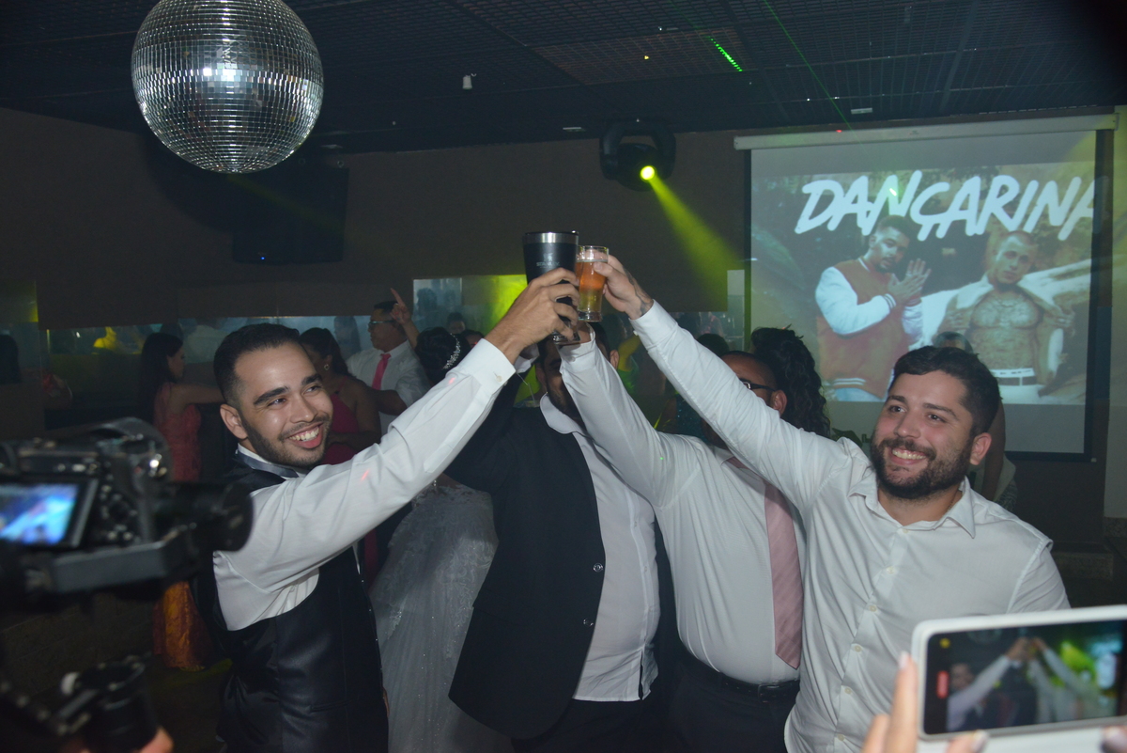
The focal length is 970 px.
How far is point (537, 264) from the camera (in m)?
1.491
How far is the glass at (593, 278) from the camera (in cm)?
156.0
